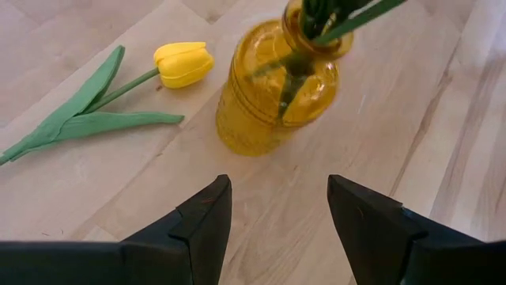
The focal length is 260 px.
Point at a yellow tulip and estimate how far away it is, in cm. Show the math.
Position in the image: (183, 64)
Edge pixels: (158, 71), (209, 53)
Apparent size = sqrt((209 - 158)^2 + (71 - 53)^2) = 54 px
Real size: about 4.2 cm
Distance = focal length * real size / apparent size = 260 * 4.2 / 54 = 20.2 cm
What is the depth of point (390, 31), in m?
0.305
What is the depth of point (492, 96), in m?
0.319
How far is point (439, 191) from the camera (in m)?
0.259
